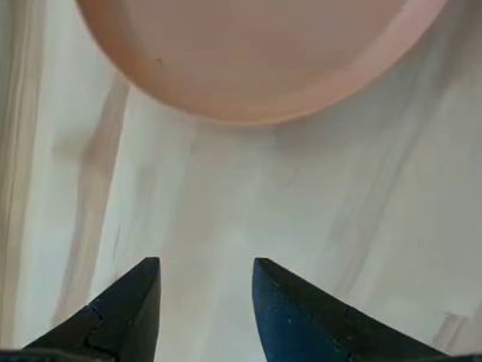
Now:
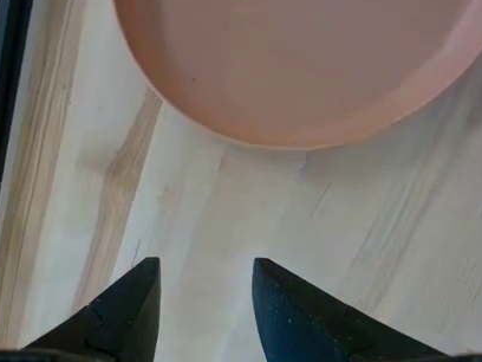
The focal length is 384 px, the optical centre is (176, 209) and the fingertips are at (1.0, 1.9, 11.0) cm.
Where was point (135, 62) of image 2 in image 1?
[99, 48]
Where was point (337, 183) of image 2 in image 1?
[308, 156]
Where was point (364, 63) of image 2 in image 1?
[325, 32]
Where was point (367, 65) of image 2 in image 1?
[329, 34]
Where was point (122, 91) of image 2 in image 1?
[89, 77]
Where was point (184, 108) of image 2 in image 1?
[152, 89]
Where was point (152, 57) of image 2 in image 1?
[116, 41]
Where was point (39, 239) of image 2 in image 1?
[23, 230]
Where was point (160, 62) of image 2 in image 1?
[124, 47]
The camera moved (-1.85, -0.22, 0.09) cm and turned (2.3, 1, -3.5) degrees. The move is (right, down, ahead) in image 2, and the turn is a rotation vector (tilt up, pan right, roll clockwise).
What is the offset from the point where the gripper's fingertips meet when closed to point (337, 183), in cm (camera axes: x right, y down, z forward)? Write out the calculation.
Same point in image 1: (308, 156)
Lens distortion: small
Without the rotation = (308, 156) rotated by (-2.3, -1, 3.5) degrees = (302, 180)
Disparity in x = 302 - 337 = -35 px
Pixels from centre = 302 - 176 = 126 px
Depth = (focal length · move right - pixels from centre · move ahead) / disparity = (384 · (-1.85) - 126 · 0.09) / (-35) = (-710.4 - 11.34) / (-35) = -721.74 / (-35) = 20.6 cm
Right of the camera = (x - centre x) · depth / focal length = (337 - 176) · 20.6 / 384 = 8.6 cm
Down from the camera = (y - centre y) · depth / focal length = (183 - 209) · 20.6 / 384 = -1.4 cm
Offset = (right, down, depth) - fingertips = (8.6, -1.4, 20.6) - (1.0, 1.9, 11.0) = (7.6, -3.3, 9.6) cm
Between the fingers? no
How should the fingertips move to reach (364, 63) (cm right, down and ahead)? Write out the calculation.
Same point in image 1: (325, 32)
Lens distortion: small
Without the rotation = (325, 32) rotated by (-2.3, -1, 3.5) degrees = (325, 60)
Disparity in x = 325 - 364 = -39 px
Pixels from centre = 325 - 176 = 149 px
Depth = (focal length · move right - pixels from centre · move ahead) / disparity = (384 · (-1.85) - 149 · 0.09) / (-39) = (-710.4 - 13.41) / (-39) = -723.81 / (-39) = 18.6 cm
Right of the camera ≈ 9.2 cm
Down from the camera ≈ -7.1 cm
Offset = (right, down, depth) - fingertips = (9.2, -7.1, 18.6) - (1.0, 1.9, 11.0) = (8.2, -9.0, 7.6) cm
Between the fingers? no
